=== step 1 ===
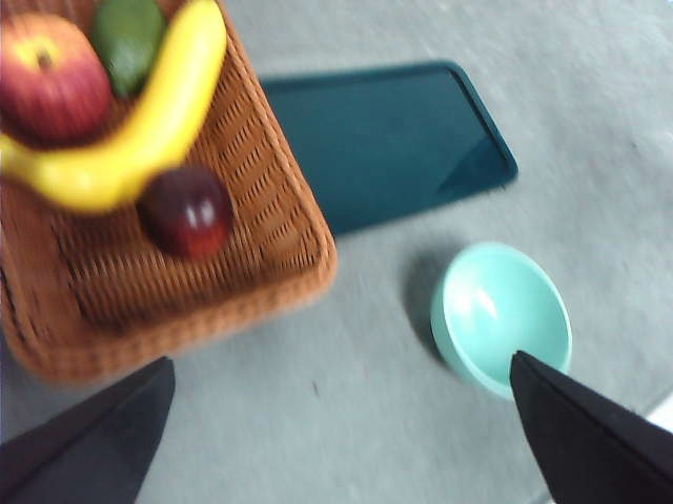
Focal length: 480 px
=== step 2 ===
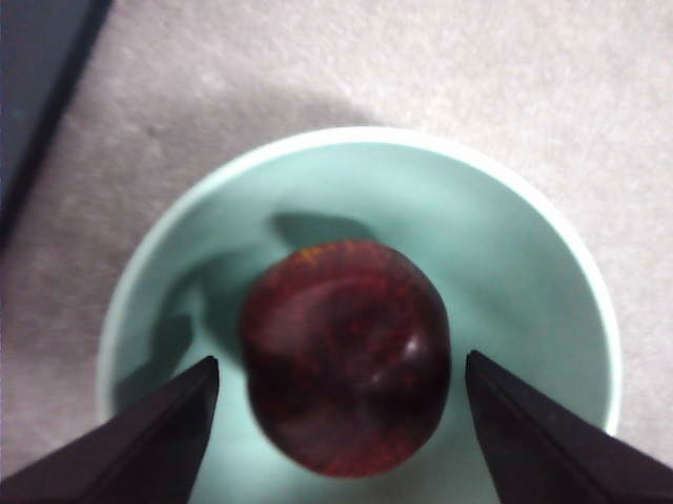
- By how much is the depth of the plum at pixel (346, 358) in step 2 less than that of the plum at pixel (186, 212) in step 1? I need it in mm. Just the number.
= 194
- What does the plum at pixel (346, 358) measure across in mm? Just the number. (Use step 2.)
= 49
